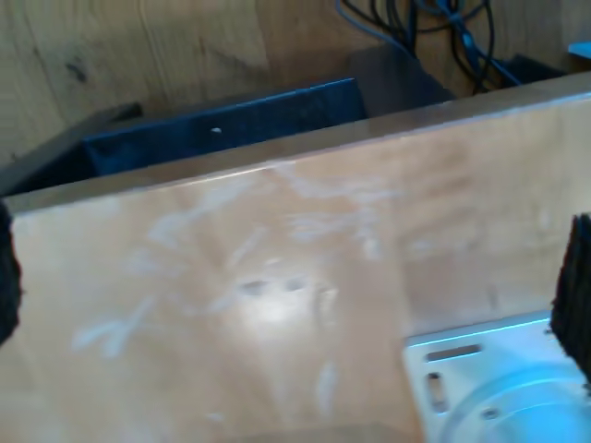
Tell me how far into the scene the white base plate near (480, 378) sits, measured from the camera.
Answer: ~0.314 meters
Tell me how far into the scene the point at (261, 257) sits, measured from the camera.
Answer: ~0.300 meters
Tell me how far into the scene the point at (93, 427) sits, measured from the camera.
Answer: ~0.345 meters
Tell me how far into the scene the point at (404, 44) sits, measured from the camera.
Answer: ~0.945 meters
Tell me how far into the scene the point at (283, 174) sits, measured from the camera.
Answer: ~0.282 meters
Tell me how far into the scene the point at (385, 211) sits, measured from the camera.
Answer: ~0.287 meters
